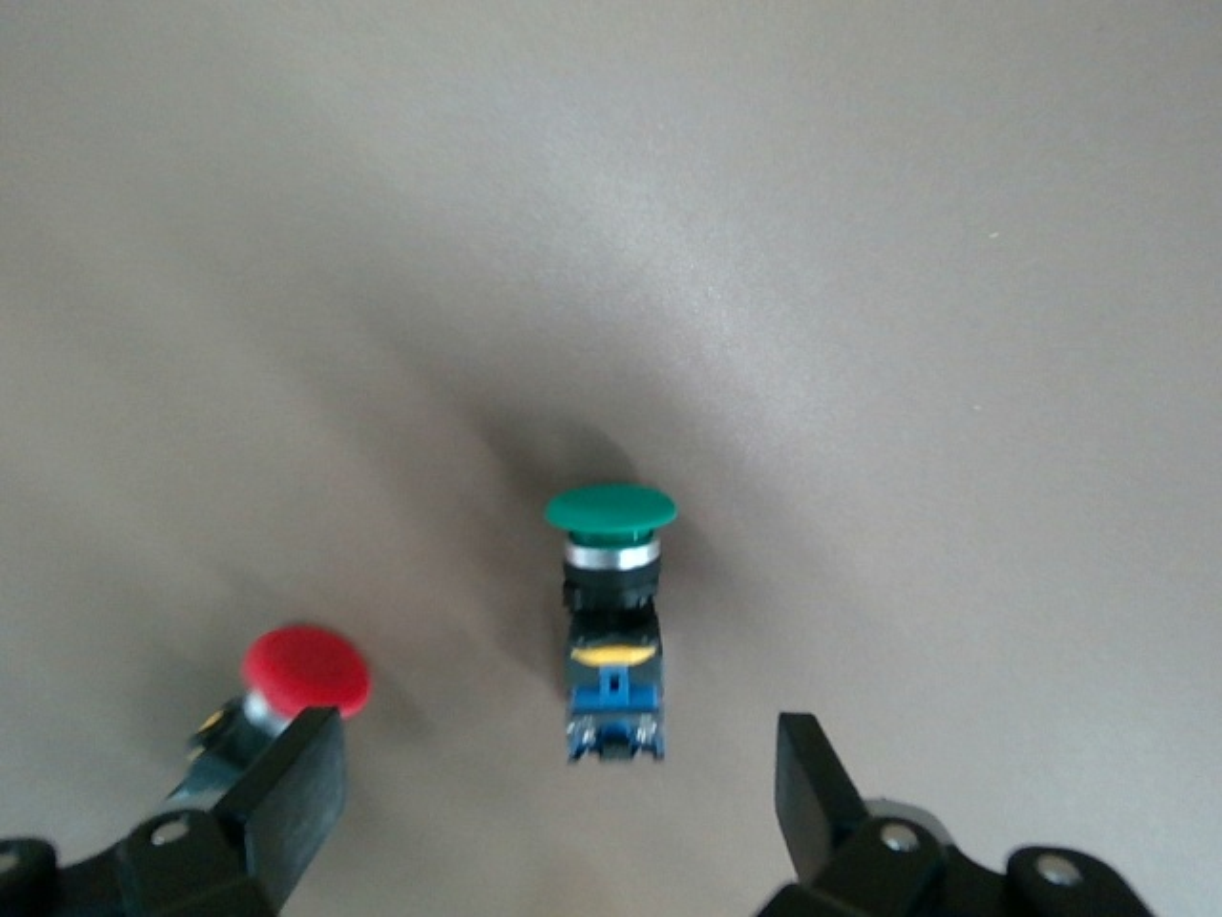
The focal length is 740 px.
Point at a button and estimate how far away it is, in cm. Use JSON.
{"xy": [611, 621], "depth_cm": 21.4}
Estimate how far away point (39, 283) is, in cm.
22.4
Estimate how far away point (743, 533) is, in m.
0.24
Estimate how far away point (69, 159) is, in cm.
21.8
